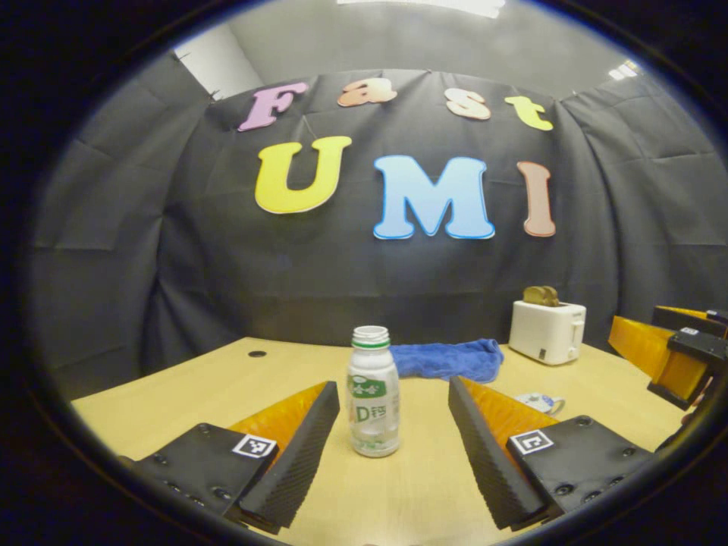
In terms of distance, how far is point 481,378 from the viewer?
0.48 m

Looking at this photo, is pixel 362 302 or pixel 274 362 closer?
pixel 274 362

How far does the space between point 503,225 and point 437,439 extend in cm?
77.0

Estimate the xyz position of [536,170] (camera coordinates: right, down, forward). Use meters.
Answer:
(0.686, -0.487, 0.716)

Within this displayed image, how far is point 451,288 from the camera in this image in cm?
75.3

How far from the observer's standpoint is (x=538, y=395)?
247 millimetres

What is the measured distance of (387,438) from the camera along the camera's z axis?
0.25 meters

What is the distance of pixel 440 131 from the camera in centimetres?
77.5

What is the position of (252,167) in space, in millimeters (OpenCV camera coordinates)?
(-487, -508, 865)

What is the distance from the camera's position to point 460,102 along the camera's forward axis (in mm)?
772

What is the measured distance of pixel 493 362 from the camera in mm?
540

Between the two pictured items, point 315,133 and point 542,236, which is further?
point 315,133

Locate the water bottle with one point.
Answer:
(373, 393)

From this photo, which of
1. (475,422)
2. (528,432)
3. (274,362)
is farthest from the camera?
(274,362)

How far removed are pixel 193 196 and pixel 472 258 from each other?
1257 mm

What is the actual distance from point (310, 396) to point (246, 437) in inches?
2.26

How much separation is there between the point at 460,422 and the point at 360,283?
2.284 feet

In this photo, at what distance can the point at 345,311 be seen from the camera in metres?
0.80

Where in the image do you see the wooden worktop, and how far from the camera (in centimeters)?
[219,379], 48.0 centimeters
